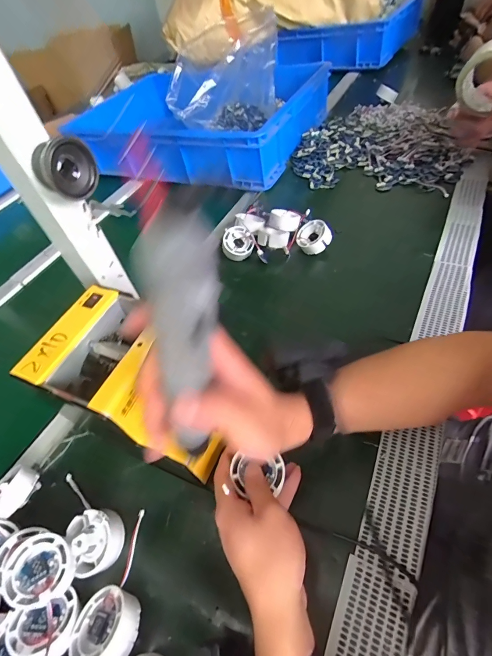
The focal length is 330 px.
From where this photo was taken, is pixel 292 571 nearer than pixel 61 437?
Yes

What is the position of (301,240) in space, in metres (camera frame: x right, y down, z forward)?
(0.095, -0.150, 0.565)

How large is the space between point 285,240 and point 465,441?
435mm

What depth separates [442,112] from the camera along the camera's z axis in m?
0.842

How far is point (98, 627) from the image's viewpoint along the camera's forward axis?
0.280 metres

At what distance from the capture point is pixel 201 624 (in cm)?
29.6

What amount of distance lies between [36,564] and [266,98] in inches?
35.81

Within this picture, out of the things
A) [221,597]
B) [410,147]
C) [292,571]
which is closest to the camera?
[292,571]

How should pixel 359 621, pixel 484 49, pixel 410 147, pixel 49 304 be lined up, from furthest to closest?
pixel 49 304
pixel 410 147
pixel 484 49
pixel 359 621

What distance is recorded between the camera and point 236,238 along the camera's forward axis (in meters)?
0.588

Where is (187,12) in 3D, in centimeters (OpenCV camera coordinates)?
(-17.8, -96.6, 101.3)

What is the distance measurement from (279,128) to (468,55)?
0.739m

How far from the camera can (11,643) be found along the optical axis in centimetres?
27.5

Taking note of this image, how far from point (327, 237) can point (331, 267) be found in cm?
5.1

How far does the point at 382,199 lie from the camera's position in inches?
25.81

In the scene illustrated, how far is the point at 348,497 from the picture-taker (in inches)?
13.03

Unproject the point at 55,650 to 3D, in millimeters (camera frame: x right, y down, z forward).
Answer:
(-163, 277, 284)

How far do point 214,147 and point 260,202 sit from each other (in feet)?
0.480

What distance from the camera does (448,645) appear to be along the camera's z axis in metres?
0.376

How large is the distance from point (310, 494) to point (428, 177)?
647mm

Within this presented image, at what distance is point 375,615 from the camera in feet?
0.910

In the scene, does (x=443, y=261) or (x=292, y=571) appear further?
(x=443, y=261)

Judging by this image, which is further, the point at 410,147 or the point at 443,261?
the point at 410,147
